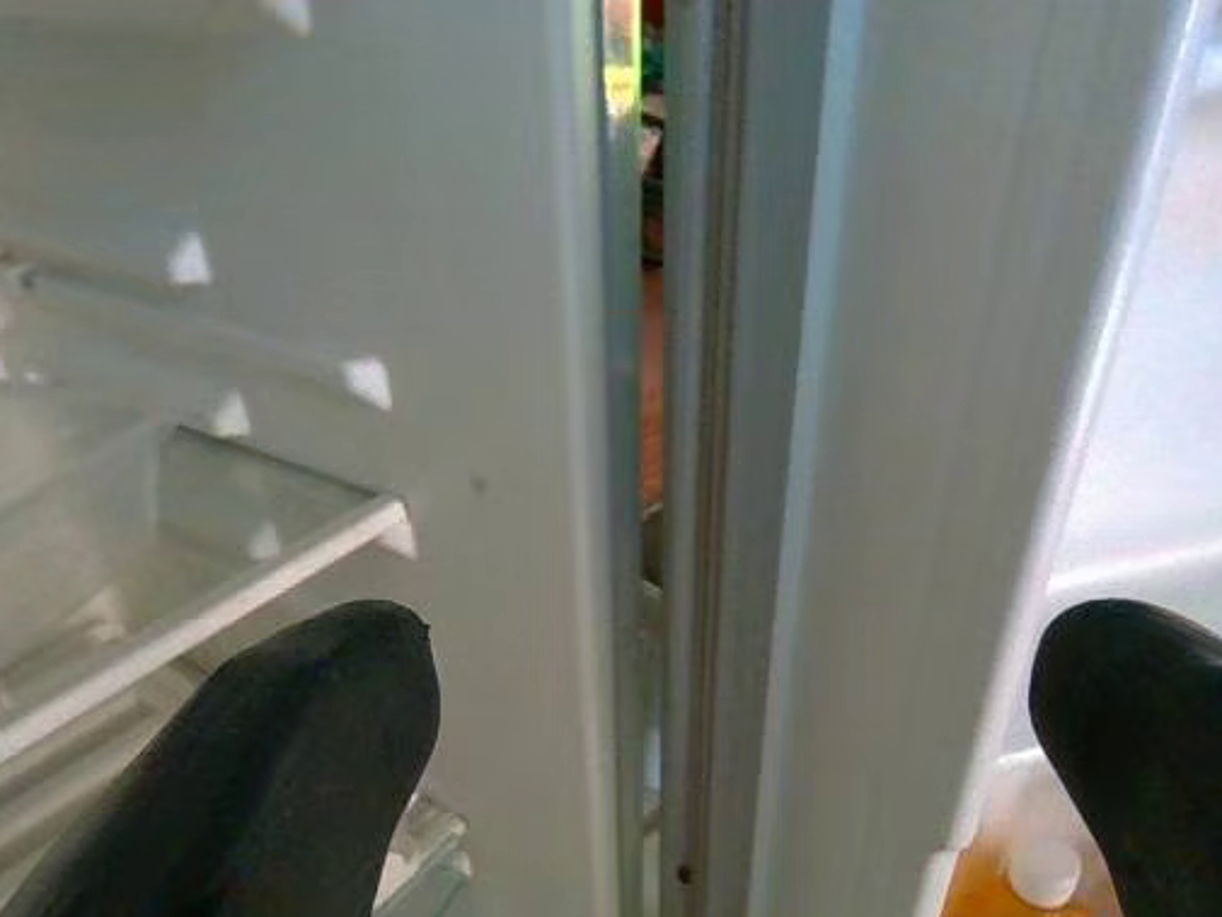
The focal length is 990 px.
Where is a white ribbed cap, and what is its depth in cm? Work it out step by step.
Pixel: (1041, 869)
Endpoints: (1007, 874), (1080, 874)
Apparent span = 1080 − 1007 = 73 px
Actual span ≈ 3.0 cm
Distance = focal length × actual span / apparent span = 990 × 3.0 / 73 = 40.7 cm
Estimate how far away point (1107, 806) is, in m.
0.09
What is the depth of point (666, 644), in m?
0.34
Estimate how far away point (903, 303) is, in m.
0.24
